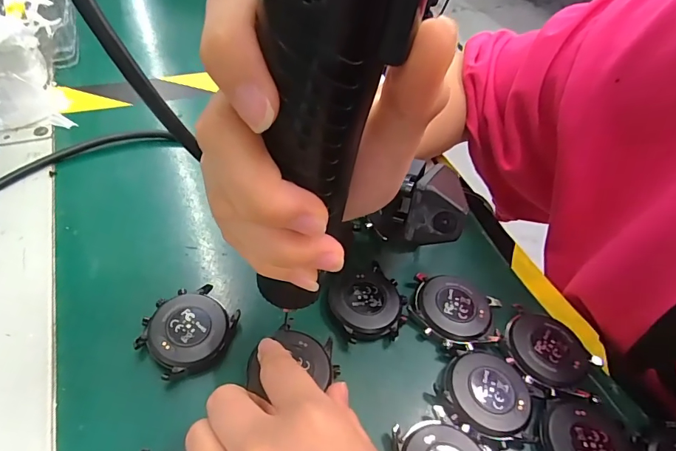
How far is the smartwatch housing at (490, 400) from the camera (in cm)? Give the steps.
Endpoints: (452, 358), (526, 432)
Actual span ≈ 5.5 cm
Span in the image = √((526 − 452)² + (432 − 358)²) = 105 px
Focal length ≈ 420 px
Depth = focal length × actual span / span in the image = 420 × 5.5 / 105 = 22.0 cm
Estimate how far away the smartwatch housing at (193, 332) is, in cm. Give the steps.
Endpoints: (224, 307), (162, 378)
Actual span ≈ 5.3 cm
Span in the image = √((224 − 162)² + (378 − 307)²) = 94 px
Depth = focal length × actual span / span in the image = 420 × 5.3 / 94 = 23.7 cm
